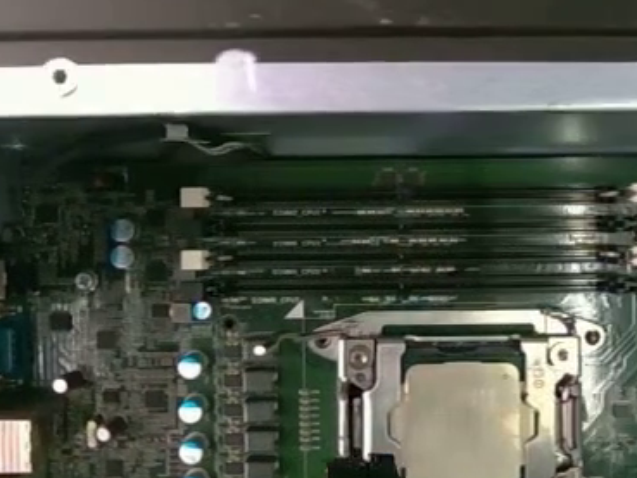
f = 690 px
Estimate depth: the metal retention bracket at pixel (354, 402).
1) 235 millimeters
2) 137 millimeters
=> 1
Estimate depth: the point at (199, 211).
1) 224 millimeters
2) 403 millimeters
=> 1
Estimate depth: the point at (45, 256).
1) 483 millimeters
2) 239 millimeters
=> 2
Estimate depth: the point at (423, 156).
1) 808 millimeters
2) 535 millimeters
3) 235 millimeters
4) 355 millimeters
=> 3
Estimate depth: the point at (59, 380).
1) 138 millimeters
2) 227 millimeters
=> 2
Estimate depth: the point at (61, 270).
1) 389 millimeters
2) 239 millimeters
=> 2
